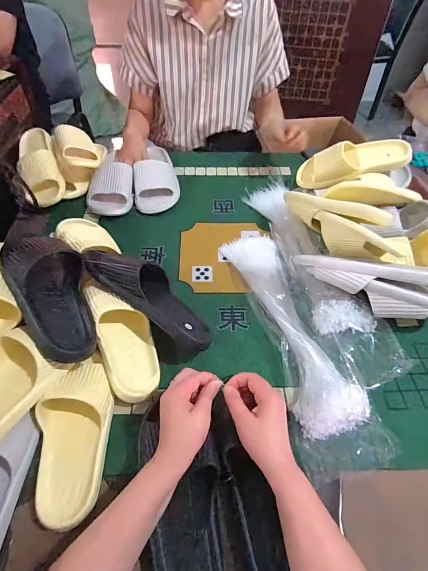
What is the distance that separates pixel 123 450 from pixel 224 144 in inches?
39.07

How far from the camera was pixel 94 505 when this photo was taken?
43.1 cm

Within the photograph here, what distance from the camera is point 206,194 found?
0.877 m

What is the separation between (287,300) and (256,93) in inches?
29.17

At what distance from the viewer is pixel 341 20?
200.3 cm

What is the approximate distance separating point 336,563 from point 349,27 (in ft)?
8.779

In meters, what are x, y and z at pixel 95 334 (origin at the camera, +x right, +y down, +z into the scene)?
(-0.187, 0.077, 0.513)

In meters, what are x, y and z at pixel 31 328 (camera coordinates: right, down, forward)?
(-0.265, 0.062, 0.473)

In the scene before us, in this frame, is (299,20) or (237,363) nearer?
(237,363)

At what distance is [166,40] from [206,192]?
0.454 metres

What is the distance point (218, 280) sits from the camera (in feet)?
2.283

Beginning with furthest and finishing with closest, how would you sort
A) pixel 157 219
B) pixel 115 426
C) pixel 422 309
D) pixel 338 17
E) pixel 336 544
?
pixel 338 17 > pixel 157 219 > pixel 422 309 > pixel 115 426 > pixel 336 544

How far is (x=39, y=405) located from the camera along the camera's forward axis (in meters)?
0.457

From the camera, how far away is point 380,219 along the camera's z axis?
0.615 m

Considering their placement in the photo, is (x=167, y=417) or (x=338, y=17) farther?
(x=338, y=17)

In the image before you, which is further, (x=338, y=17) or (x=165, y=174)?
(x=338, y=17)

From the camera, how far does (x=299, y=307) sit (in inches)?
24.66

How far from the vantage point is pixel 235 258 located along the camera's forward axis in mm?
716

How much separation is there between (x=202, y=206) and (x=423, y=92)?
0.927 meters

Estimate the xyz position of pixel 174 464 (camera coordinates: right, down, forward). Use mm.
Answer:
(-48, 217, 394)

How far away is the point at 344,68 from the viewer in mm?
2182

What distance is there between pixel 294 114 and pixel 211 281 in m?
2.226

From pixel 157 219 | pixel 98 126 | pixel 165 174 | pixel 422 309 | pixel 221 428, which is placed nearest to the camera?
pixel 221 428
